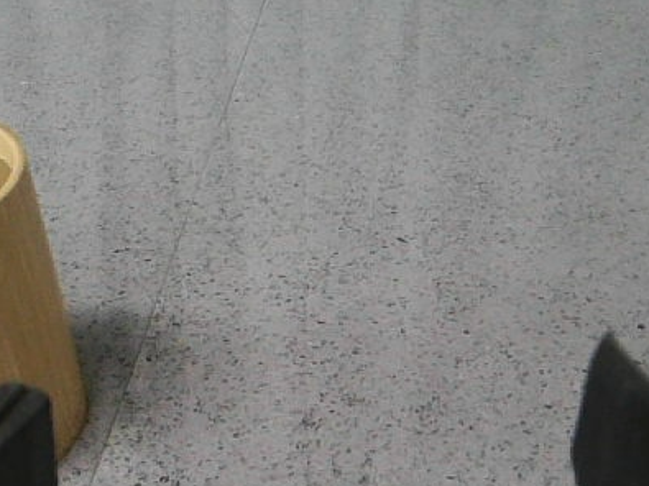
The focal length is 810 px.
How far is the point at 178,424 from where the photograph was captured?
34.8 centimetres

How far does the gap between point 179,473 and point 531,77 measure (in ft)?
1.309

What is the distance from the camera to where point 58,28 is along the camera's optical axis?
25.96 inches

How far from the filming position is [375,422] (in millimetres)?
350

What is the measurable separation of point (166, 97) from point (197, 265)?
189mm

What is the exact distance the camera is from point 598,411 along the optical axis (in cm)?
10.9

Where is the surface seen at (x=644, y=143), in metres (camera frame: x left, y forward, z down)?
(-0.204, 0.525, -0.064)

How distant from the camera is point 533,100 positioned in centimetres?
56.8

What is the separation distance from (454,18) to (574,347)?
371 millimetres

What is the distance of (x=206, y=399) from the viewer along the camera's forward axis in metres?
0.359

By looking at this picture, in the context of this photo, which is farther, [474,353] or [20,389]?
[474,353]

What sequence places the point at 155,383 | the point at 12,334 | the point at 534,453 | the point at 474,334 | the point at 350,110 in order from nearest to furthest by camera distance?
the point at 12,334 < the point at 534,453 < the point at 155,383 < the point at 474,334 < the point at 350,110

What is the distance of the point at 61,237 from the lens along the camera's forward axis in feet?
1.462

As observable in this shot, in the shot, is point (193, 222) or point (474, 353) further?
point (193, 222)

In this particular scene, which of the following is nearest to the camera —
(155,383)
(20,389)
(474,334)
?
(20,389)

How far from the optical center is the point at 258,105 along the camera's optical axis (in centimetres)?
56.1

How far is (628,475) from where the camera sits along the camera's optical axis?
10.2 cm

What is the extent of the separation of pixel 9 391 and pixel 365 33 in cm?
58.2

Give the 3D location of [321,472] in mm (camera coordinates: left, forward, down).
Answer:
(1, 331, 92)

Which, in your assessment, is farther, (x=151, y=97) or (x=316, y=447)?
(x=151, y=97)

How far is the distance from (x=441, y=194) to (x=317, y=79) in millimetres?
162

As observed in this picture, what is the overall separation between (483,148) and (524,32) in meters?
0.183

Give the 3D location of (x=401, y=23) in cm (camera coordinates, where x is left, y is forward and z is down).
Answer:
(-6.4, 66.7, -18.2)
